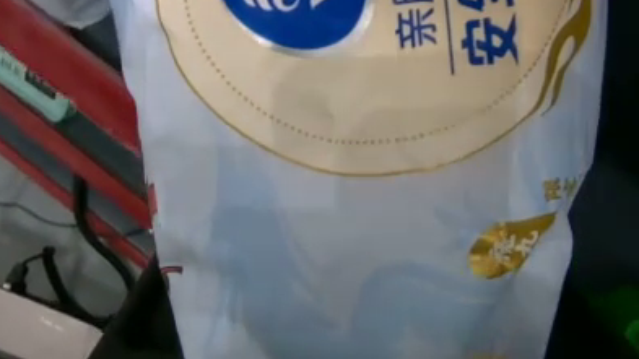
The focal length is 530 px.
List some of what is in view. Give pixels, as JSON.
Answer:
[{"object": "pack", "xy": [352, 161]}]

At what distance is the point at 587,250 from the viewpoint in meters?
0.29

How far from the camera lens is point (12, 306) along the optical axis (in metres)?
0.87

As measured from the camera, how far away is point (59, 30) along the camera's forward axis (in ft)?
0.90

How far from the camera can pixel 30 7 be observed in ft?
0.90

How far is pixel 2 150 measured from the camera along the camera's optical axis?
1.06 meters

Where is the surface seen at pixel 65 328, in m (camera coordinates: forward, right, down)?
(0.864, -0.422, 0.249)

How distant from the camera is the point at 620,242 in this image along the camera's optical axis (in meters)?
0.30

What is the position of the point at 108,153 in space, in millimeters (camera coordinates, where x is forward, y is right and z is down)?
(657, -262, -31)

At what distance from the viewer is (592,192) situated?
12.06 inches

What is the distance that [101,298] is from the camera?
1.06 meters

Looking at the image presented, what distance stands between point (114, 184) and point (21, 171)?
0.56 metres

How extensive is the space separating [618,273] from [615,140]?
0.255ft

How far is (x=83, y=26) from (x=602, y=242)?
0.29m
